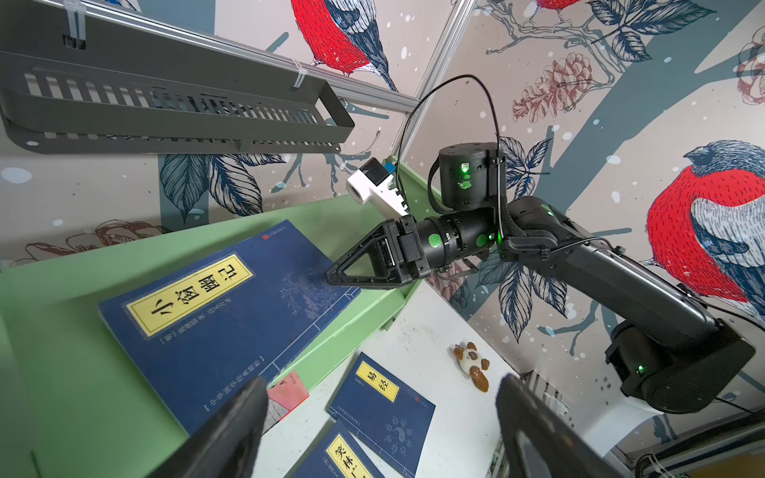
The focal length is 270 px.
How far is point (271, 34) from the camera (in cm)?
46.9
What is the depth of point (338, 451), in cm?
44.2
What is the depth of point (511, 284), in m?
0.787
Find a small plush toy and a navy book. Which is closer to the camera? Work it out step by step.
Small plush toy: pixel (474, 364), depth ~ 68.7 cm
Navy book: pixel (219, 324), depth ~ 23.7 cm
Comparison: 23.7 < 68.7
Closer to the camera: navy book
